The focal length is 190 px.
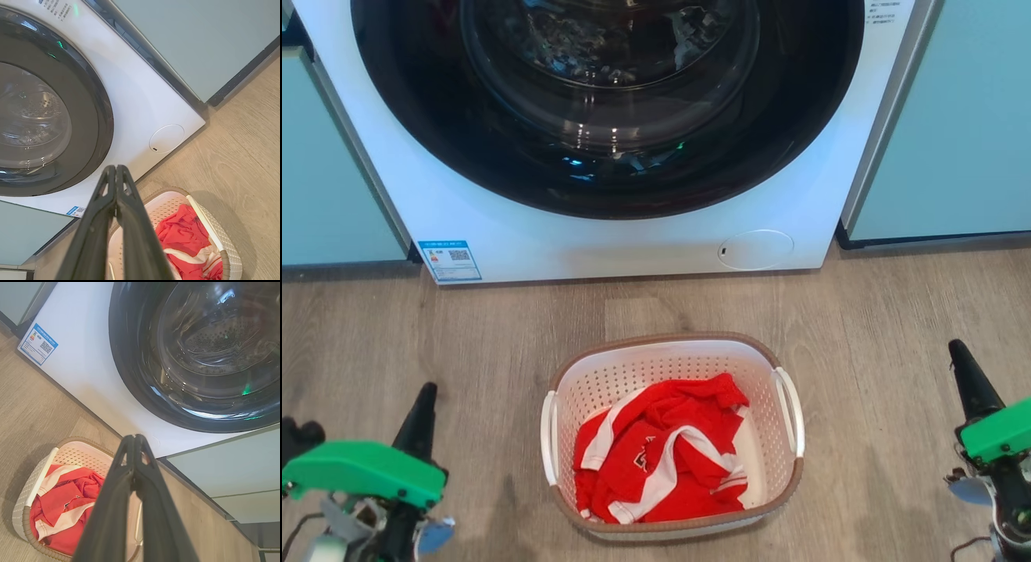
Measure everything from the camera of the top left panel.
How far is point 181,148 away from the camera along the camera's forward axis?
0.66 metres

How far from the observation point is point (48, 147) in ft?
1.66

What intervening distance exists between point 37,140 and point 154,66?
0.36 meters

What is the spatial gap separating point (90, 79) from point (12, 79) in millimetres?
168

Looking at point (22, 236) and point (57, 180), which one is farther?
point (22, 236)

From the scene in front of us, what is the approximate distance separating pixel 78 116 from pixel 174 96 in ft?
0.82

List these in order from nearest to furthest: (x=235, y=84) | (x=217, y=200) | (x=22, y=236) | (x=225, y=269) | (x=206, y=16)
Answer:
(x=225, y=269) → (x=206, y=16) → (x=217, y=200) → (x=235, y=84) → (x=22, y=236)

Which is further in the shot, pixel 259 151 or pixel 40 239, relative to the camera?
pixel 40 239

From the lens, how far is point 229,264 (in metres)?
0.33

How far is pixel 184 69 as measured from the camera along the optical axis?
483 millimetres

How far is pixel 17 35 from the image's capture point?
0.939ft

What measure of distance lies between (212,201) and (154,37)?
424 millimetres

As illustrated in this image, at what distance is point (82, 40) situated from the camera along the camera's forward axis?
0.36m

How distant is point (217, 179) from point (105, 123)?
0.33 metres

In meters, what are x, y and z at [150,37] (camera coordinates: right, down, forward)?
(0.022, -0.218, 0.409)

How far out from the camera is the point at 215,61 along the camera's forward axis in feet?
1.63

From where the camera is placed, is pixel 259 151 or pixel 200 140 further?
pixel 200 140

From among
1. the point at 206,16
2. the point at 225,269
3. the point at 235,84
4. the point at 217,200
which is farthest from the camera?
the point at 235,84

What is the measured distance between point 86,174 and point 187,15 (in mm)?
458

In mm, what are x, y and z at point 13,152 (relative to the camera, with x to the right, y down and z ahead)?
(-355, 35, 492)

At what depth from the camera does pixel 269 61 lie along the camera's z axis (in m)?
0.59

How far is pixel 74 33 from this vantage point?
345 millimetres

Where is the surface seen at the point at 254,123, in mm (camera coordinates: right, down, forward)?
(297, -43, 542)
